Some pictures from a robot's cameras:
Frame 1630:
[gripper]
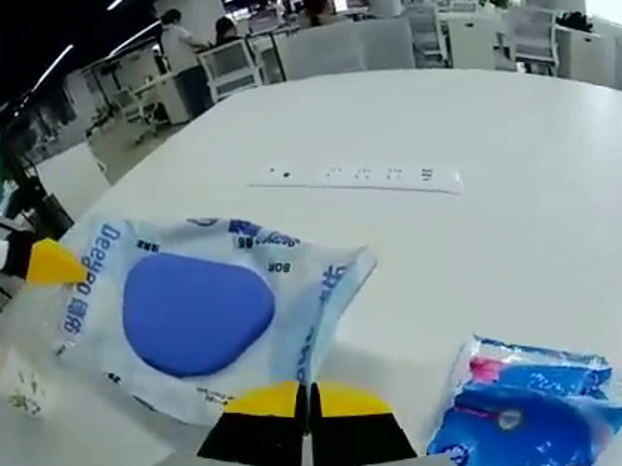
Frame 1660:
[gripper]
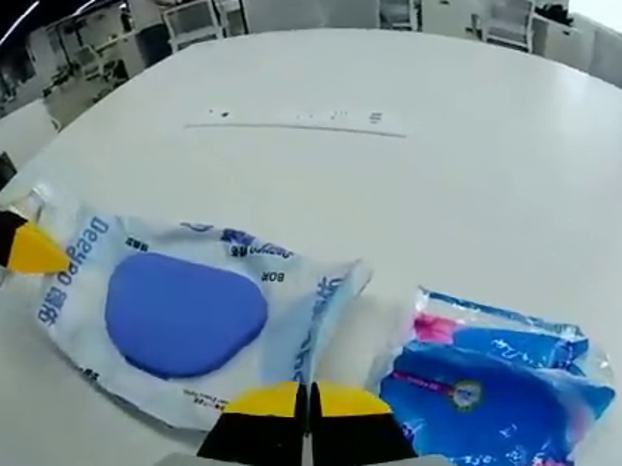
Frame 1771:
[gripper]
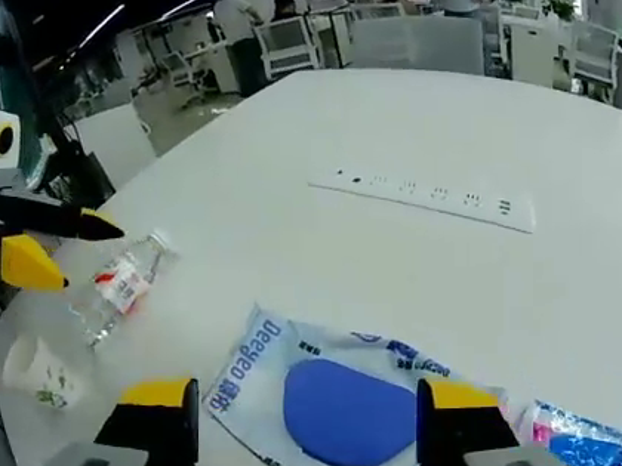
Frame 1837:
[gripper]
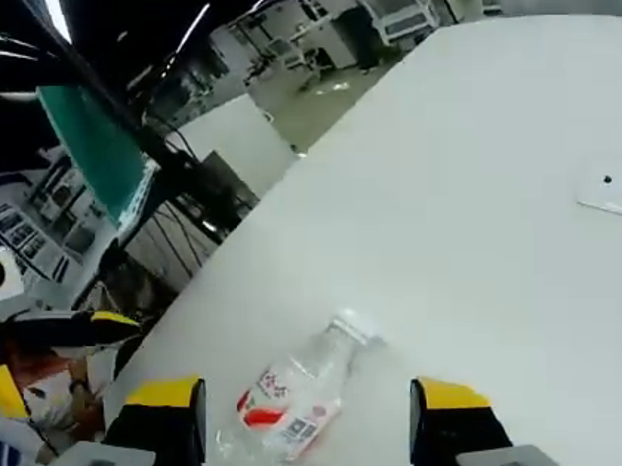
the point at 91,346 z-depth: 20.7 cm
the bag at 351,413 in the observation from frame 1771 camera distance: 19.0 cm
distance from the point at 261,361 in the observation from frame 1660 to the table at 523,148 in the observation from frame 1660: 33.2 cm
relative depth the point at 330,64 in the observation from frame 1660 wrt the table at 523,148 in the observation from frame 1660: 21.4 cm
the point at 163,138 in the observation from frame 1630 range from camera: 366.5 cm
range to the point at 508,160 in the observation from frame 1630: 34.9 cm
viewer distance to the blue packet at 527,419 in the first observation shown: 12.9 cm
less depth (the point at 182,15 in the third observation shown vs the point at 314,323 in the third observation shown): The point at 314,323 in the third observation shown
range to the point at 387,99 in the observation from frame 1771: 62.3 cm
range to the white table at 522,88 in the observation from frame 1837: 32.5 cm
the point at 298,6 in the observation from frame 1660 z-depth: 82.1 cm
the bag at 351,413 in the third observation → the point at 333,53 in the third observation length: 374.6 cm
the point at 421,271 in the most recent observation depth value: 25.2 cm
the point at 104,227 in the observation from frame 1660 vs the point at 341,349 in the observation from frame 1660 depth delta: 3.3 cm
